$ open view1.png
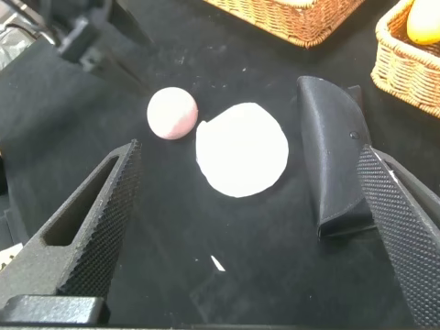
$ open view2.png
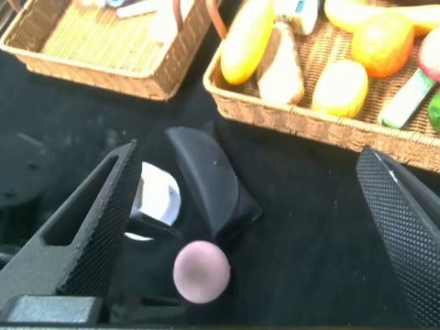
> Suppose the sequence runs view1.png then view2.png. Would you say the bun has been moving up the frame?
No.
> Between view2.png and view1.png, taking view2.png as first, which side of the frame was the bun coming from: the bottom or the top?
The bottom.
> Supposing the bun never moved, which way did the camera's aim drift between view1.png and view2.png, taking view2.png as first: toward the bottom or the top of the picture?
The bottom.
